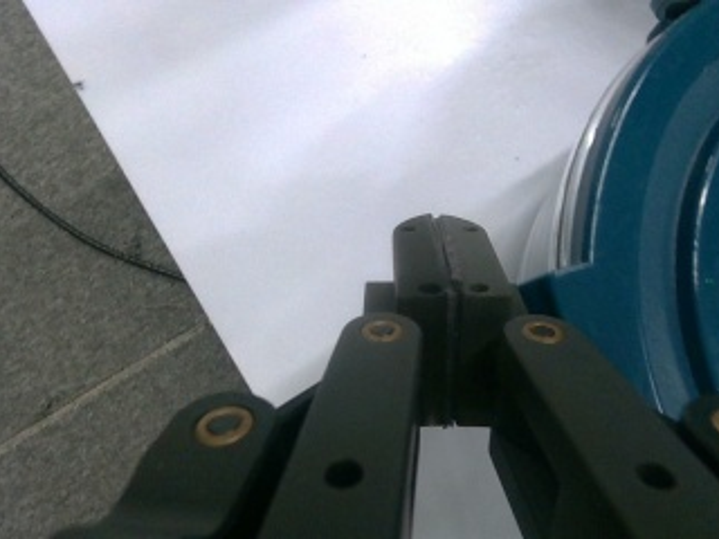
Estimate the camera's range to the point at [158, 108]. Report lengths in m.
Somewhere near 0.150 m.
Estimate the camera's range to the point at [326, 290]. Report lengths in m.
Somewhere near 0.143 m.
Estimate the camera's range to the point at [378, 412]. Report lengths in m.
Somewhere near 0.061 m.
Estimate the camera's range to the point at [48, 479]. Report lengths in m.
Somewhere near 0.732 m.
